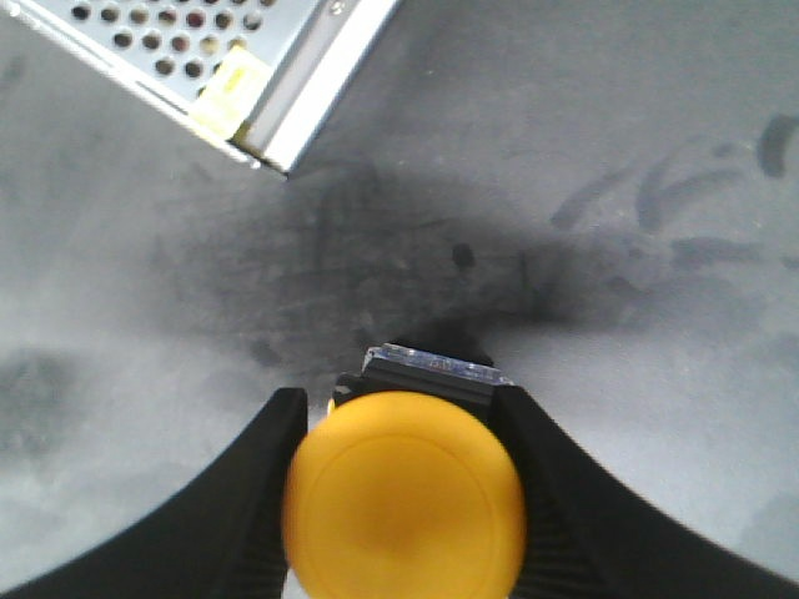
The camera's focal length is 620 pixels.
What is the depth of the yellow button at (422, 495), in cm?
9.2
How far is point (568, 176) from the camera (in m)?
0.168
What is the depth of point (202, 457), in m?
0.173
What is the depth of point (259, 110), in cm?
13.6
